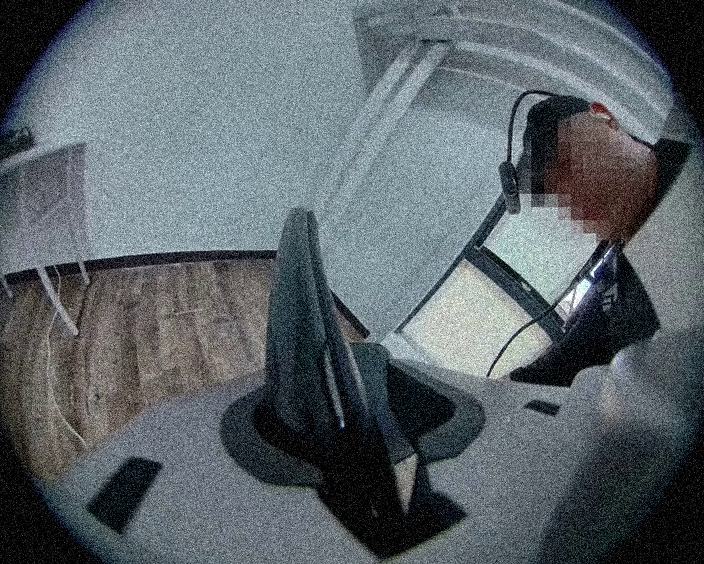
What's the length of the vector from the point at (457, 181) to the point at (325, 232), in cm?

Best guess: 81.2 cm.

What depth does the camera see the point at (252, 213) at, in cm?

Roughly 102.8 cm from the viewpoint.

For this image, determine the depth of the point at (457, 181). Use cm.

Its depth is about 70.1 cm.

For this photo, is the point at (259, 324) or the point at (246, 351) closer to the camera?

The nearer one is the point at (246, 351).

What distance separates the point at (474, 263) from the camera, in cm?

I'd estimate 96.2 cm.

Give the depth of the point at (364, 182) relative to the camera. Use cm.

Looks like 105.0 cm.

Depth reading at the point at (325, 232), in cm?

Maybe 101.9 cm.

